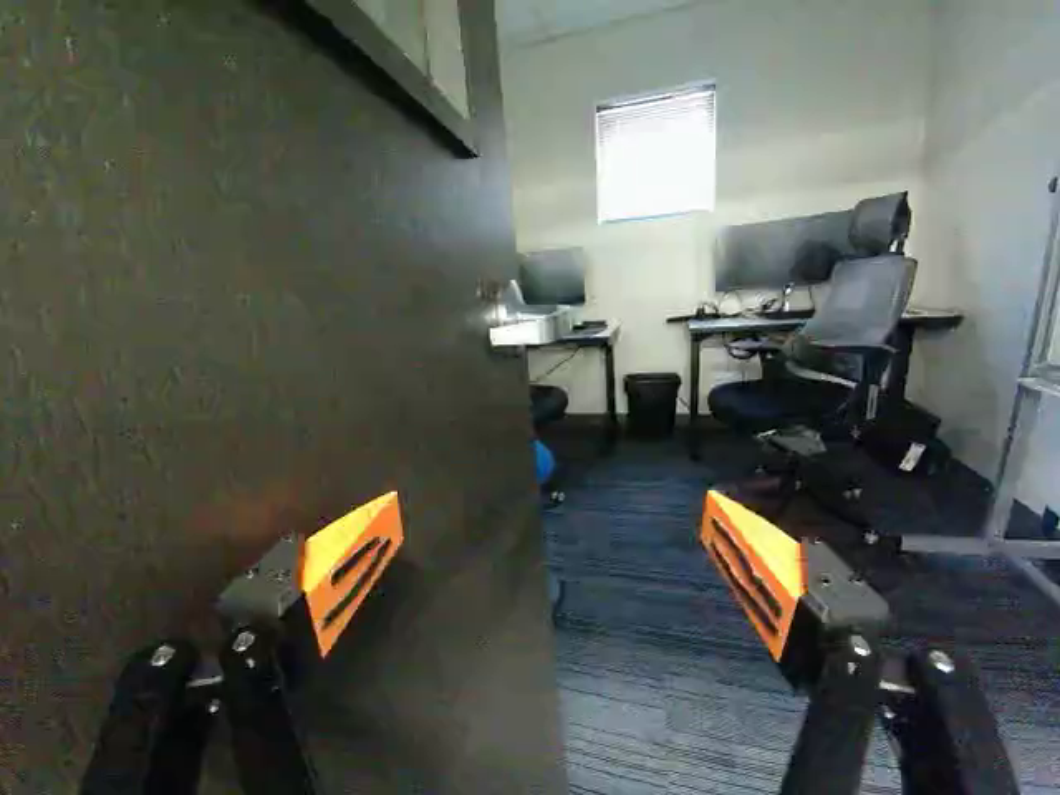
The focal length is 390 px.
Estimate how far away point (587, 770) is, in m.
0.86
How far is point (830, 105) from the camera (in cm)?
209.2
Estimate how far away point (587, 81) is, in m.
2.38
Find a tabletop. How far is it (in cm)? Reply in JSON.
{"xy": [938, 322], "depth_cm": 182.7}
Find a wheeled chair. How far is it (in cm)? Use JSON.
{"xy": [860, 323], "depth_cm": 145.5}
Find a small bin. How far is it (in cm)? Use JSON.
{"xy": [653, 404], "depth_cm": 260.5}
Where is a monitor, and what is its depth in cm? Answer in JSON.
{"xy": [762, 254], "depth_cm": 228.6}
